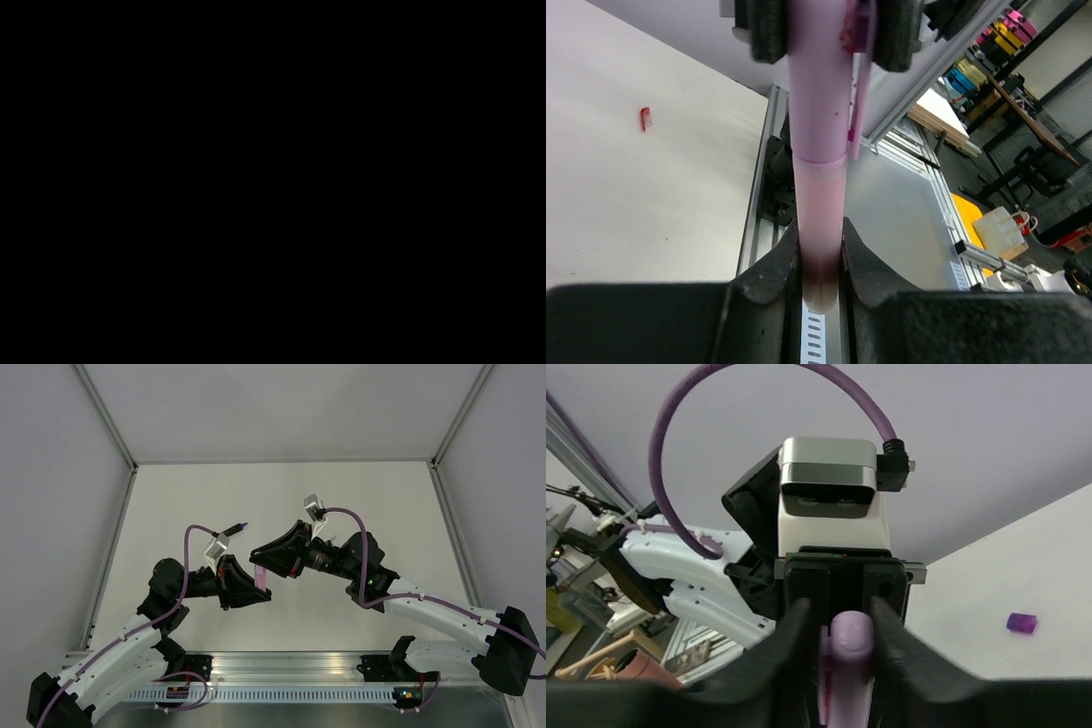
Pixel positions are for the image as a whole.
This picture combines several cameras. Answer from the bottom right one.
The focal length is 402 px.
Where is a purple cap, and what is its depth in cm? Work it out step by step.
Pixel: (1020, 623)
Endpoints: (1007, 622), (1035, 625)
Span in the image = √((1035 − 1007)² + (625 − 622)²) = 28 px
Physical span ≈ 3.5 cm
Depth = focal length × physical span / span in the image = 402 × 3.5 / 28 = 50.2 cm
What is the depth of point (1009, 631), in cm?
53.1
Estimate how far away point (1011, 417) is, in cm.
65.5
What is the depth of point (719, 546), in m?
0.375
